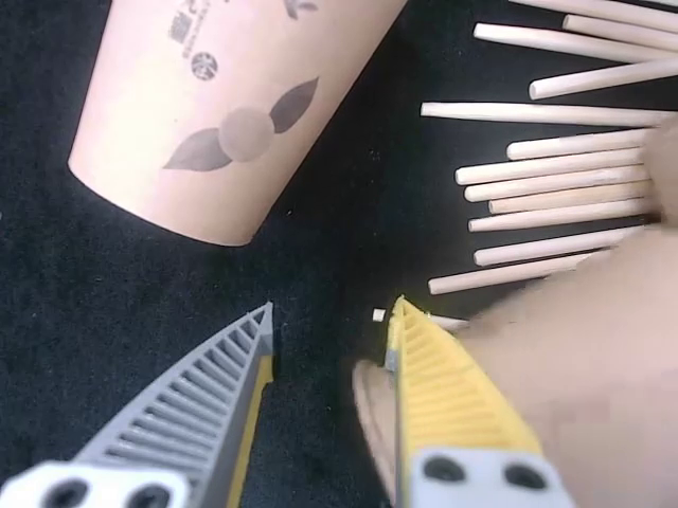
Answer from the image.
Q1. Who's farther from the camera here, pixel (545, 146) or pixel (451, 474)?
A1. Pixel (545, 146) is the farther one.

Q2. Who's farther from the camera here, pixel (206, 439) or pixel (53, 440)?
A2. Pixel (53, 440) is the farther one.

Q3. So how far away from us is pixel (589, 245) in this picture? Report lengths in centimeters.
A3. 16.3 centimetres or so.

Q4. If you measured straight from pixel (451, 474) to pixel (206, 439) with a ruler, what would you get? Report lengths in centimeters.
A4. About 4.1 centimetres.

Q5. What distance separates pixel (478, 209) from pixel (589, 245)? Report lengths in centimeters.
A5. I get 3.9 centimetres.

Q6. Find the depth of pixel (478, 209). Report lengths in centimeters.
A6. Looks like 16.4 centimetres.

